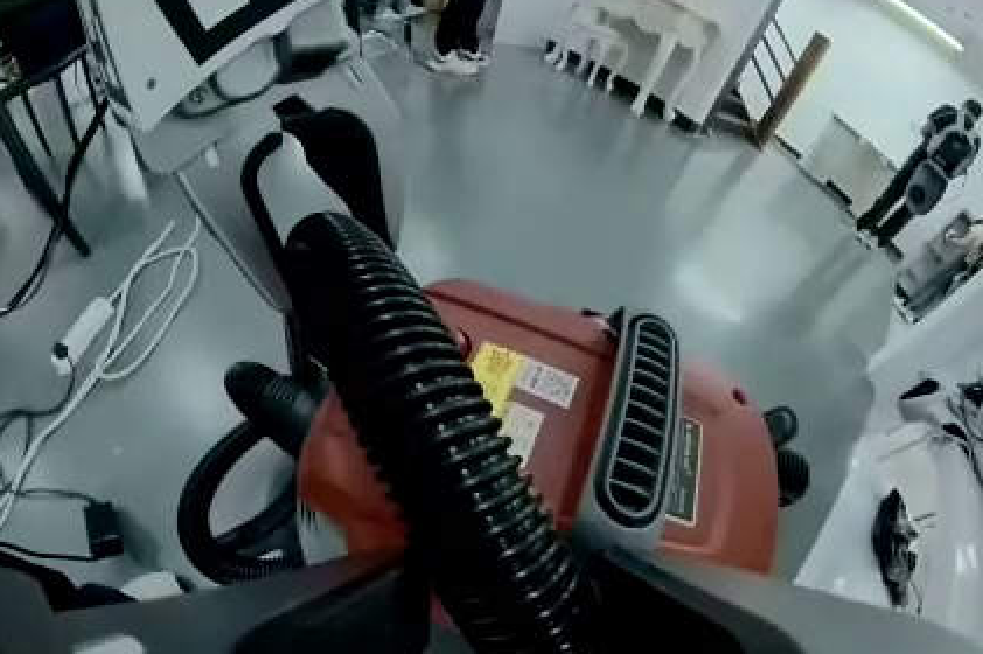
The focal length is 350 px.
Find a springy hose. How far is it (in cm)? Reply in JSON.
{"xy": [503, 571], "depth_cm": 8.7}
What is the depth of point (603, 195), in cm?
121.2
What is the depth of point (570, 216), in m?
1.07
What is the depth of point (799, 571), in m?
0.59
